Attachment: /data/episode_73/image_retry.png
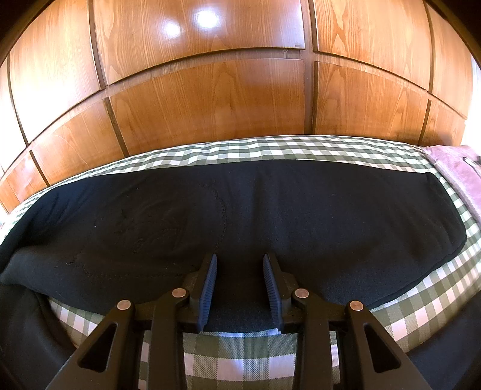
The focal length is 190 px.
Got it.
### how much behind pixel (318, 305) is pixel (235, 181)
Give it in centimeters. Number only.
11.1

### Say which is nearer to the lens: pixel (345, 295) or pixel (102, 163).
pixel (345, 295)

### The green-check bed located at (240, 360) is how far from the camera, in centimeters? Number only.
8.1

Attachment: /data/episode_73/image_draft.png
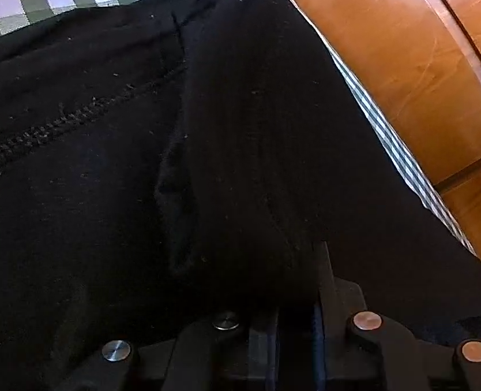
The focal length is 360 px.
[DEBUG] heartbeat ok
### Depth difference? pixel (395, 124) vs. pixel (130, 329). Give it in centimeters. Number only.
36.2

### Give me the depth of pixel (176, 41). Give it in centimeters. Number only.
15.2

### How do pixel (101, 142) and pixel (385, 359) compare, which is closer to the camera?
pixel (385, 359)

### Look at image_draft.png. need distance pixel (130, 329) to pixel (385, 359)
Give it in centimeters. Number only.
6.6

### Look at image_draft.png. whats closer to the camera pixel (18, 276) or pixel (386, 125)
pixel (18, 276)

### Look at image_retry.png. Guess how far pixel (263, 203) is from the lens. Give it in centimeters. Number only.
15.8

